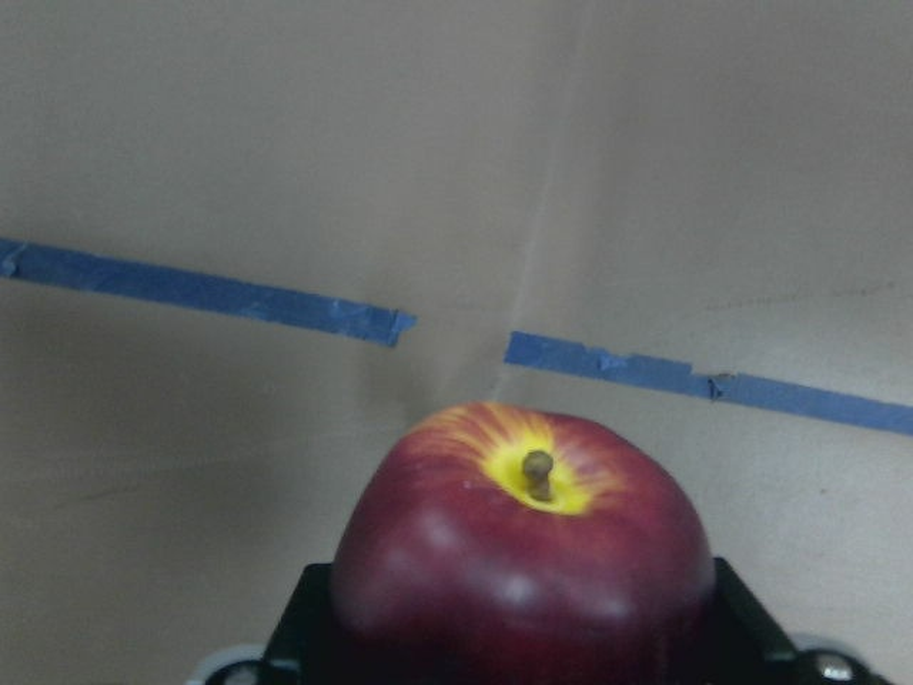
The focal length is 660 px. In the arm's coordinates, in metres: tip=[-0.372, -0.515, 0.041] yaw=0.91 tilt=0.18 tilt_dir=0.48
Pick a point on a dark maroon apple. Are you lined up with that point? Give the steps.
Dark maroon apple: pixel (518, 548)
Where the gripper would land: (511, 582)
Error right in the image ≈ -0.004 m
Error up in the image ≈ 0.020 m
Image right, in the arm's axes = (cos(yaw), sin(yaw)) = (cos(0.91), sin(0.91)) = (0.614, 0.790)
Image up, in the arm's axes = (-sin(yaw), cos(yaw)) = (-0.790, 0.614)
Move = error right × image right + error up × image up = -0.004 × (0.614, 0.790) + 0.020 × (-0.790, 0.614) = (-0.018, 0.009) m
Goal = tip + move = (-0.372, -0.515) + (-0.018, 0.009) = (-0.390, -0.506) m
Length of the move = √((-0.018)² + 0.009²) = 0.02012 m
Lined up (within 0.02 m)? 0.02012 ≥ 0.02, so no
